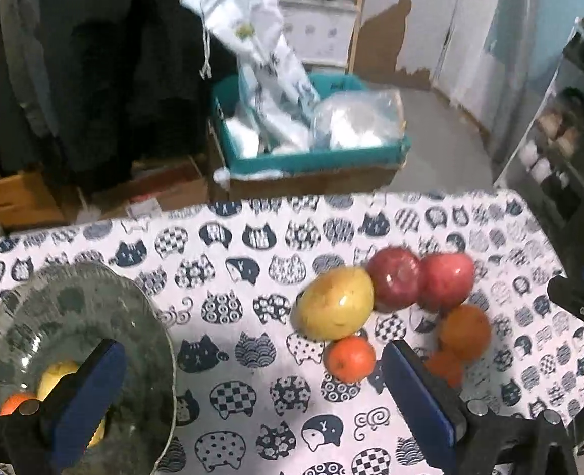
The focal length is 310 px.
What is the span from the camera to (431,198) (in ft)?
1.401

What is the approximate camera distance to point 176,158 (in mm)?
717

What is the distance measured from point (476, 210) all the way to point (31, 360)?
2.134 ft

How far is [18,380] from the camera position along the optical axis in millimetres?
214

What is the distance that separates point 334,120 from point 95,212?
2.301 feet

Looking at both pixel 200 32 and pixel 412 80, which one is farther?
pixel 412 80

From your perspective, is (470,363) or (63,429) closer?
(63,429)

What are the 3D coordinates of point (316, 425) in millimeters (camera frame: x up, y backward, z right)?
(-168, -243, 27)

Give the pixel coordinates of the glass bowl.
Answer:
(134, 304)

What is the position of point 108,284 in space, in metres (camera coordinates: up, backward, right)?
(-0.045, -0.263, -0.179)

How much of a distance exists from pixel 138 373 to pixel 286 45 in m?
0.613

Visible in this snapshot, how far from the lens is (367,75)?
5.197 ft

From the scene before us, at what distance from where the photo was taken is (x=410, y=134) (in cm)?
129.4

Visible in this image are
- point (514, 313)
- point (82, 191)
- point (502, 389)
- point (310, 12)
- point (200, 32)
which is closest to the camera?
point (502, 389)

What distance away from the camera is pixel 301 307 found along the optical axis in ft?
0.909

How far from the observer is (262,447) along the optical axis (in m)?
0.213

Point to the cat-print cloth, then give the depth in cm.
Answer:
[255,416], 23.1 cm

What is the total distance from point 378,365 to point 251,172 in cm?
34.2

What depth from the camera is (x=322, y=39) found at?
24.67 inches
